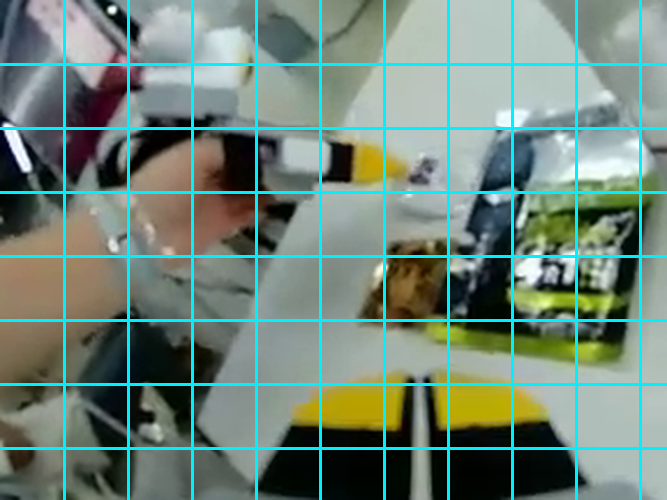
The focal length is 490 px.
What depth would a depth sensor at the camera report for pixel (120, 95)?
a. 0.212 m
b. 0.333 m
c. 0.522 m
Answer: c.
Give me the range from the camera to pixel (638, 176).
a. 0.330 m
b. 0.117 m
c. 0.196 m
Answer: c.
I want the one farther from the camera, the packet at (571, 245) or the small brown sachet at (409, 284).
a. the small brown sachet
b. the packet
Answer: a.
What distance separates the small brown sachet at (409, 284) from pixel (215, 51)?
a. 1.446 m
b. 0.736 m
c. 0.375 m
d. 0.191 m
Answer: d.
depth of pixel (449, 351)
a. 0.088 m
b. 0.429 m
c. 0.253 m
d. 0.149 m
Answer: c.
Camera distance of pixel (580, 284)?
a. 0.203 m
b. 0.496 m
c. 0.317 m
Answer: a.
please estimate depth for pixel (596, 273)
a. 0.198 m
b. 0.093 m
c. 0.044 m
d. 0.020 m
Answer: a.
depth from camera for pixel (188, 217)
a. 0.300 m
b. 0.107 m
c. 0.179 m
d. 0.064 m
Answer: a.
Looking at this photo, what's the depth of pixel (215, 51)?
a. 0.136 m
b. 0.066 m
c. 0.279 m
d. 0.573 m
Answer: c.
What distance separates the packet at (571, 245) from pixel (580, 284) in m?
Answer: 0.023 m
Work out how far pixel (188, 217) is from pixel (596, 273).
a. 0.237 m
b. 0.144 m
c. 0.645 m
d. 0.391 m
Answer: a.
